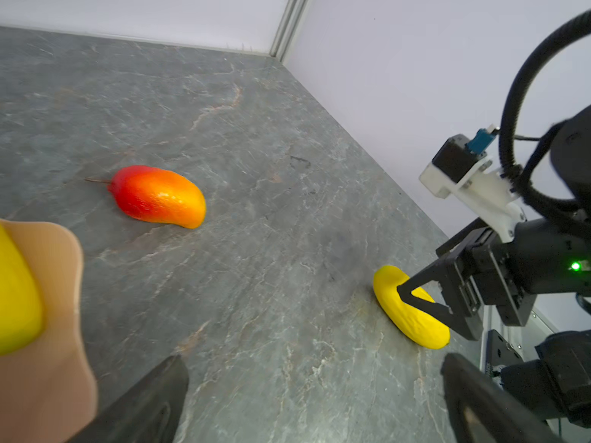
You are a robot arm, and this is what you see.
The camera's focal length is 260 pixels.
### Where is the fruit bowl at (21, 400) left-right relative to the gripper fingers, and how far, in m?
0.150 m left

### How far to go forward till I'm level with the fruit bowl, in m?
0.023 m

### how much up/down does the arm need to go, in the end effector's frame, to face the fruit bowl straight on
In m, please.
0.050 m down

